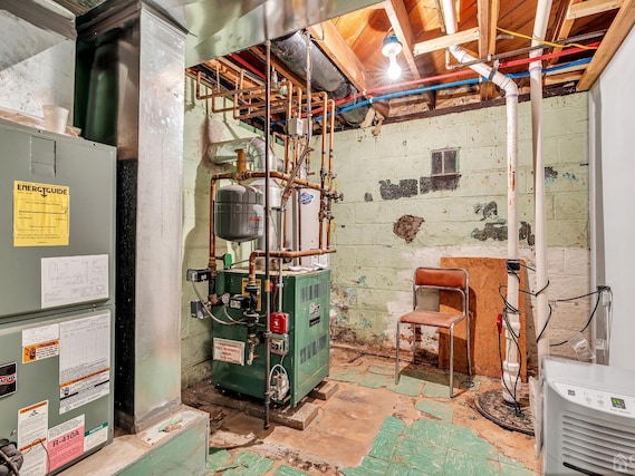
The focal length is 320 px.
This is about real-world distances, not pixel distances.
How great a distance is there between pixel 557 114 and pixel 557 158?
0.37 metres

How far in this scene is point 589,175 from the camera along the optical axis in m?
2.54

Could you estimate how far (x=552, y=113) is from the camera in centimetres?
269

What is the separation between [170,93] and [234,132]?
1.65 meters

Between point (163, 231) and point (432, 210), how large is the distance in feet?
8.29

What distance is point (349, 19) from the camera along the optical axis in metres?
2.34

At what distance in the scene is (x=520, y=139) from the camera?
9.25ft

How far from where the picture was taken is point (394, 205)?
3.31 metres

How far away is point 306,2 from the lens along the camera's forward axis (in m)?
1.29

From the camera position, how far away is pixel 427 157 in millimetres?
3149

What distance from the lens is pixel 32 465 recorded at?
3.12 ft

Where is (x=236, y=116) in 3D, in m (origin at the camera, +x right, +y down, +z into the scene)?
(-0.69, -1.03, 2.74)

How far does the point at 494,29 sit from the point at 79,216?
2.42 meters

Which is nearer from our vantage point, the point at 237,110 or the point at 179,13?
the point at 179,13

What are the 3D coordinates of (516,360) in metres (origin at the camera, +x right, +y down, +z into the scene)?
(1.42, 0.88, 2.30)

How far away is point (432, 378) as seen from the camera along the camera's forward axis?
109 inches

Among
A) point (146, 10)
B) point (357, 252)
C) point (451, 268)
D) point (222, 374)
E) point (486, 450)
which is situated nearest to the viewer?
point (146, 10)

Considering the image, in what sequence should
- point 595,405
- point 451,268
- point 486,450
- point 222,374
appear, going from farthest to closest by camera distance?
point 451,268, point 222,374, point 486,450, point 595,405

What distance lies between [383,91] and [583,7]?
1.49m

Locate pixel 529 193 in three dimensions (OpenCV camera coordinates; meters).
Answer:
(1.84, -0.39, 2.78)

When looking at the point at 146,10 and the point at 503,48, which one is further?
the point at 503,48

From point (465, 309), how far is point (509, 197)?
3.33ft

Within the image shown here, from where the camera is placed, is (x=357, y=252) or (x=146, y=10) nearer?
(x=146, y=10)
